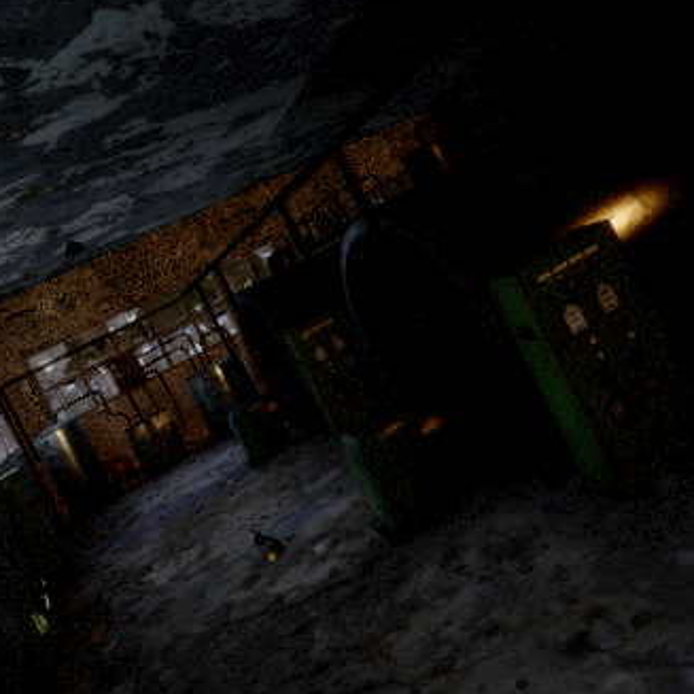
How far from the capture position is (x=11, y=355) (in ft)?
66.0

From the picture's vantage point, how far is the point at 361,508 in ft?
32.9

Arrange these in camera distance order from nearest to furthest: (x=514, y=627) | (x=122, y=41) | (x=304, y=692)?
1. (x=514, y=627)
2. (x=304, y=692)
3. (x=122, y=41)

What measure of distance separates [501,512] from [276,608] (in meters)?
2.86

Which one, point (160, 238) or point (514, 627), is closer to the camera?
point (514, 627)

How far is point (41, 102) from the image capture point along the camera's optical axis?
8313 mm

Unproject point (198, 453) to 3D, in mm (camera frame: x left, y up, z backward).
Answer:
(4636, -3205, -20906)

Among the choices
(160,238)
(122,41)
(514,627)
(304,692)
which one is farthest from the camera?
(160,238)

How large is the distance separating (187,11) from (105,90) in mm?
1809

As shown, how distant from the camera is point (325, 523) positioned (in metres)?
10.1

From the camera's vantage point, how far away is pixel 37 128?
355 inches

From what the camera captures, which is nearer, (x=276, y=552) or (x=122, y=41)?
(x=122, y=41)

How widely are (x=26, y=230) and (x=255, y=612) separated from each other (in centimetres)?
966

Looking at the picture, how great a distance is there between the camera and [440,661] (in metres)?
5.92

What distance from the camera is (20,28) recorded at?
6.44 m

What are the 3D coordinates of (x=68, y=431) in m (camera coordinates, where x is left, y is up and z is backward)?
(8.12, -2.42, -19.38)

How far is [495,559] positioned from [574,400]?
1754 mm

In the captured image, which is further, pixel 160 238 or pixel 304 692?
pixel 160 238

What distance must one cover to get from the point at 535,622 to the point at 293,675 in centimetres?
240

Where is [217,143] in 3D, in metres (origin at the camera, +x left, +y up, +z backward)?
(2.94, 4.60, -14.76)

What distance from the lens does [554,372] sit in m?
6.83

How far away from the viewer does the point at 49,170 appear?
1096 cm

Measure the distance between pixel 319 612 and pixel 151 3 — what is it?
23.2 feet
